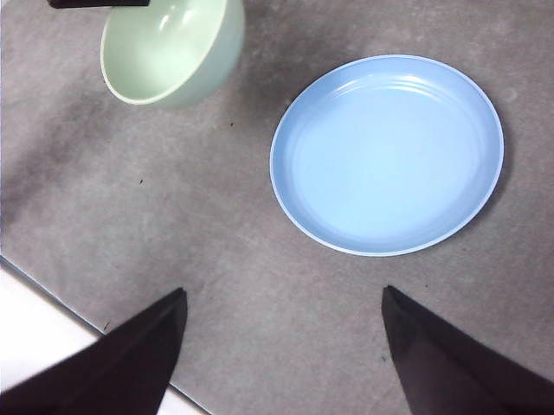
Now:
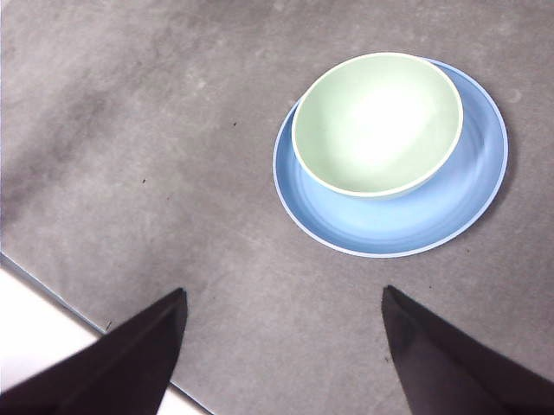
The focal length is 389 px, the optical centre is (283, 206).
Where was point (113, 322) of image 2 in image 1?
[111, 322]
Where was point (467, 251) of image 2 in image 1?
[463, 249]
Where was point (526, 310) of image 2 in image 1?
[522, 309]
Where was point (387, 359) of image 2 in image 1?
[384, 358]
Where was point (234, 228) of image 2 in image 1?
[231, 228]
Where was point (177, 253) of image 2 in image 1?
[174, 253]
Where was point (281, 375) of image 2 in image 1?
[279, 375]
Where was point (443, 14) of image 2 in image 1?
[439, 13]
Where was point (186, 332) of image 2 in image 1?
[184, 332]
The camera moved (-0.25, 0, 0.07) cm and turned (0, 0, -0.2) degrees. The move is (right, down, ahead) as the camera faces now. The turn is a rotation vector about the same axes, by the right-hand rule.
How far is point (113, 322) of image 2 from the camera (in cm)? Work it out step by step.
Same point in image 1: (111, 322)
Lens distortion: small
With the camera's turn undone = (111, 322) rotated by (0, 0, 0.2) degrees = (111, 321)
Disparity in x = 111 - 113 = -2 px, too small to triangulate
Depth by eye ~ 38.9 cm
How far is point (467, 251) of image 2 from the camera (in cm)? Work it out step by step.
Same point in image 1: (463, 249)
Lens distortion: small
With the camera's turn undone = (463, 249) rotated by (0, 0, 0.2) degrees = (463, 250)
Disparity in x = 463 - 467 = -4 px, too small to triangulate
Depth by eye ~ 31.8 cm
